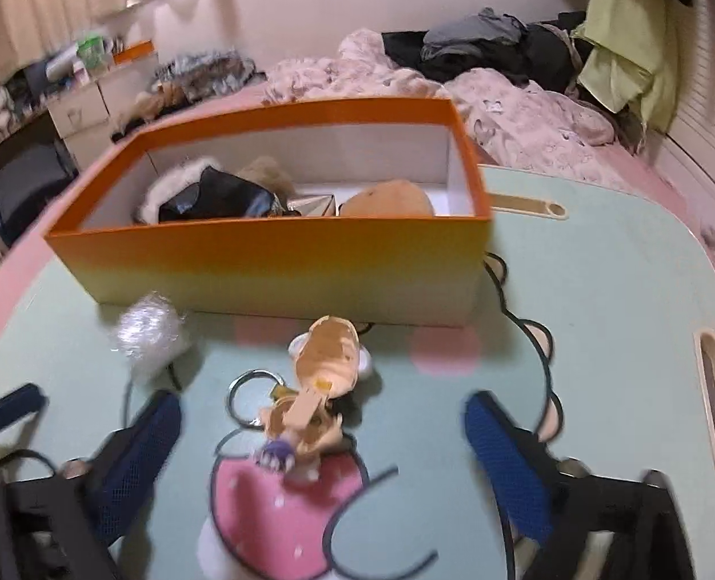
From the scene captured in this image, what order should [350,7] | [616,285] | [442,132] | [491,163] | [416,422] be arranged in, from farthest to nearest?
[350,7] > [491,163] > [442,132] > [616,285] > [416,422]

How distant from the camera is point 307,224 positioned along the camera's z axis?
12.1 centimetres

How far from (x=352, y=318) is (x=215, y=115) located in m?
0.172

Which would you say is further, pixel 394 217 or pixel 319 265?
pixel 319 265

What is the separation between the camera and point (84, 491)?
50mm

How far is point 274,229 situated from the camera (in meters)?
0.124

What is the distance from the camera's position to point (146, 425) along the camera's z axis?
0.253ft

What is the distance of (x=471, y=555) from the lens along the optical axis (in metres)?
0.098

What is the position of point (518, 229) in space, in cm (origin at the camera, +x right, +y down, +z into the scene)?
(10.4, -3.9, 20.8)

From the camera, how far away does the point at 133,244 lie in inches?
5.43

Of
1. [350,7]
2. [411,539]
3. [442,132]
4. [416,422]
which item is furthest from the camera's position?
[350,7]

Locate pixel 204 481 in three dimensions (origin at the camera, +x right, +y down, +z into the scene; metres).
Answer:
(-0.062, 0.081, 0.122)

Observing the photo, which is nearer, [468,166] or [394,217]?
[394,217]

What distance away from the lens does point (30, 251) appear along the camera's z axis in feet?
1.893

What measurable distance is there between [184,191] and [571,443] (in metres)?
0.208

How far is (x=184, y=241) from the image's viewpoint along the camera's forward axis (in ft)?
0.438

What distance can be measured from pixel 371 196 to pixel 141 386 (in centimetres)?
15.8

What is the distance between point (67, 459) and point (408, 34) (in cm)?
116.0

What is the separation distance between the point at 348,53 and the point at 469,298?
91.2 centimetres

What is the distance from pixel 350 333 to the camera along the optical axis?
5.54 inches

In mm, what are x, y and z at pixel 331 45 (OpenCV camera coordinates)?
(-72, -932, 1106)

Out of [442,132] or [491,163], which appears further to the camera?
[491,163]

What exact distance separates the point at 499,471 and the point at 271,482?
8.8 centimetres
